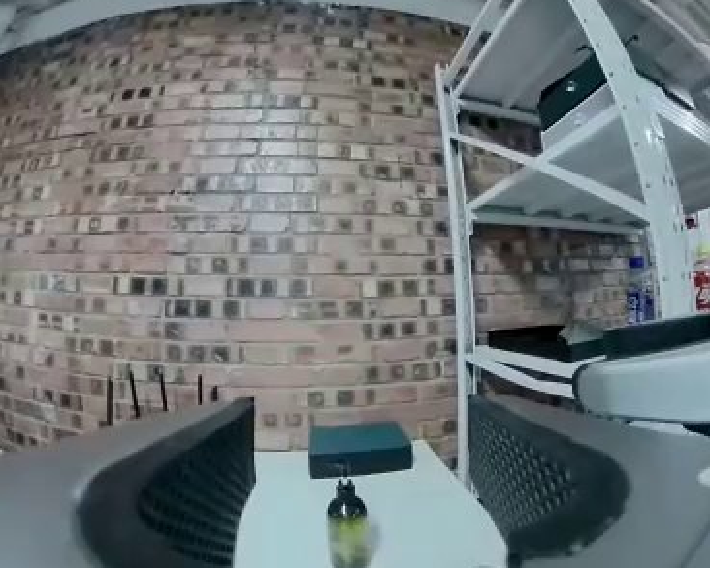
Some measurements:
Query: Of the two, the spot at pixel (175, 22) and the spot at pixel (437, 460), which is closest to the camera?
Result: The spot at pixel (437, 460).
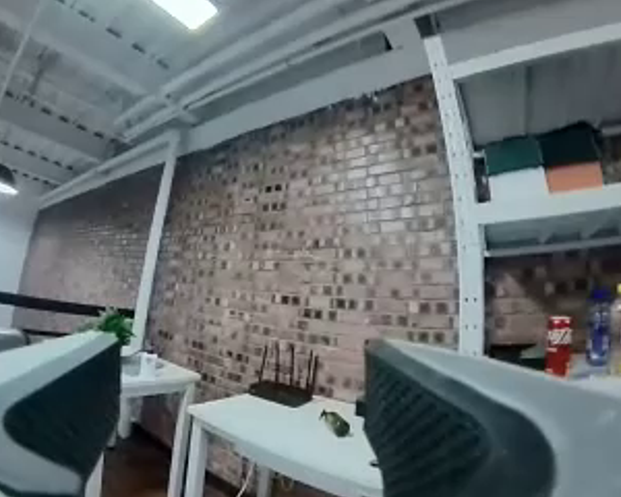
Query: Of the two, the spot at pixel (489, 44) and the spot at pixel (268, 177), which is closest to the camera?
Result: The spot at pixel (489, 44).
